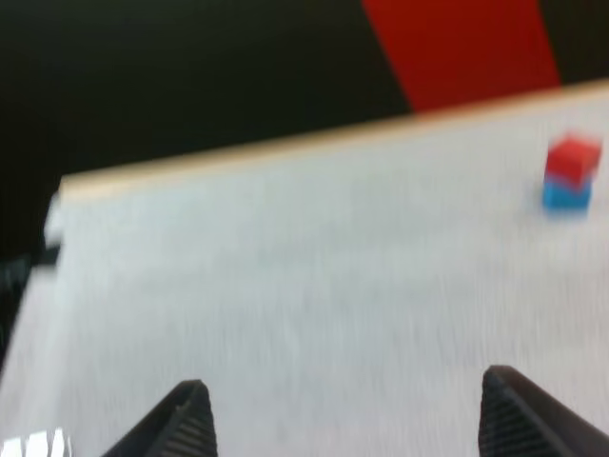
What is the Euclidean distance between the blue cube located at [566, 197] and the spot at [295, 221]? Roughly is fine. 30 cm
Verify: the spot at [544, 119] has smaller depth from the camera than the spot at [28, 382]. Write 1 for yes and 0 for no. 0
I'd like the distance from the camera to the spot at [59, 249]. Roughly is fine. 70 cm
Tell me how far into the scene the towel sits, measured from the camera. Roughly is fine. This photo doesn't show any towel.
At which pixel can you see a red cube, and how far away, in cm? [573, 158], 58 cm
